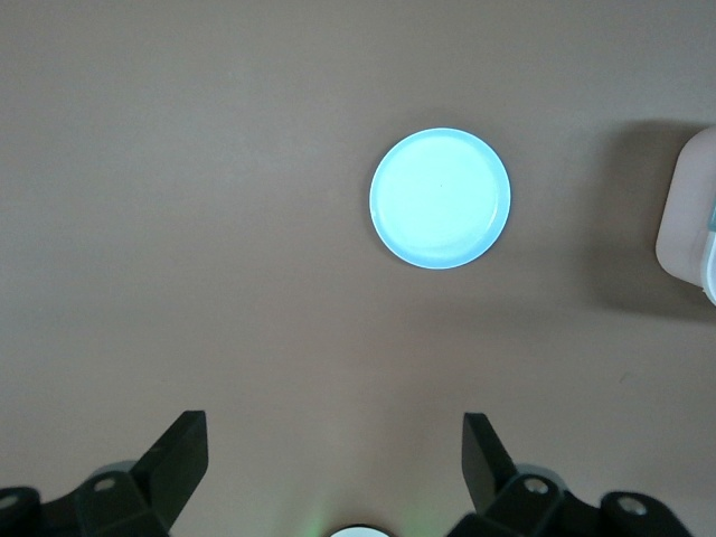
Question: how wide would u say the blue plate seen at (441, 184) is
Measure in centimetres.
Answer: 18.6 cm

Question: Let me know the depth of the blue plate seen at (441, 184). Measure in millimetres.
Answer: 586 mm

